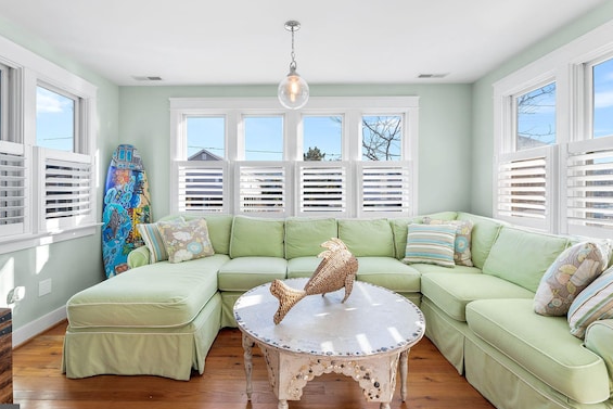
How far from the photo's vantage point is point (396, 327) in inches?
66.9

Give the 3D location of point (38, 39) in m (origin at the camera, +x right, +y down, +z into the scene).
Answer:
(-2.23, -1.37, 2.63)

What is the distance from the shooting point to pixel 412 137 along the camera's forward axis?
3.92 meters

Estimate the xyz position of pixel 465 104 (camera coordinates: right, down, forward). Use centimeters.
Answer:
(188, -118, 397)

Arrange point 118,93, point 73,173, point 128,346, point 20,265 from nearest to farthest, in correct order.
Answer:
point 128,346, point 20,265, point 73,173, point 118,93

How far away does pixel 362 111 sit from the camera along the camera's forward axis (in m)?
3.92

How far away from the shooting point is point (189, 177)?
3.88 m

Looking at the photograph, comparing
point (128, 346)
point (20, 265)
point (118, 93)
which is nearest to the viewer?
point (128, 346)

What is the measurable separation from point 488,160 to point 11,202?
446 cm

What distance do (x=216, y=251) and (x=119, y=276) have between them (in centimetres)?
107

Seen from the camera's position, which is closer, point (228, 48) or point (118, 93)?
point (228, 48)

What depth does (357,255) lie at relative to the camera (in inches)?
136

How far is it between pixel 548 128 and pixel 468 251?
1.27 metres

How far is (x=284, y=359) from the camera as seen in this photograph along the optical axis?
1.51 metres

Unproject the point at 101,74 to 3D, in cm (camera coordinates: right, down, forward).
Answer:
(-222, -141, 345)

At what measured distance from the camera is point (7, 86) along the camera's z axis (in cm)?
247

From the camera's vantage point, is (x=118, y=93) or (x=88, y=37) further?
(x=118, y=93)

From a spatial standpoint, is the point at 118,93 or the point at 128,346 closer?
the point at 128,346

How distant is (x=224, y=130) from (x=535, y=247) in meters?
3.26

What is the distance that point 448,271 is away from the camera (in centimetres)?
293

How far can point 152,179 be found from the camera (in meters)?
3.85

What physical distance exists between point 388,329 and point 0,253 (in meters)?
2.74

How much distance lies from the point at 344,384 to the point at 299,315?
0.68 metres
